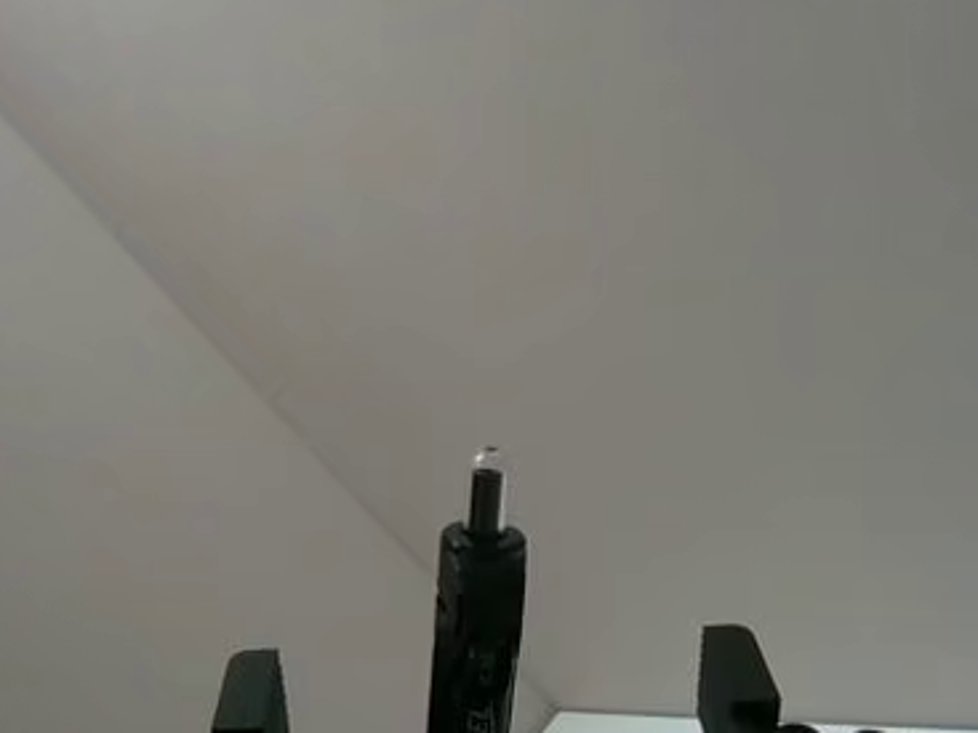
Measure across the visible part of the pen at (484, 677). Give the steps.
Physical size ~ 1.2 cm
Edges: (432, 674), (515, 680)
Size in the image = sqrt((515 - 432)**2 + (680 - 674)**2) = 83 px
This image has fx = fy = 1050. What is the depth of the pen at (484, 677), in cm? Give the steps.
Depth = focal length * physical size / size in the image = 1050 * 1.2 / 83 = 15.2 cm
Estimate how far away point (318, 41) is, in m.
0.501
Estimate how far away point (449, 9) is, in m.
0.428
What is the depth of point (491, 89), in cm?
44.3
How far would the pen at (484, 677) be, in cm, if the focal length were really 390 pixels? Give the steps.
Depth = focal length * physical size / size in the image = 390 * 1.2 / 83 = 5.6 cm
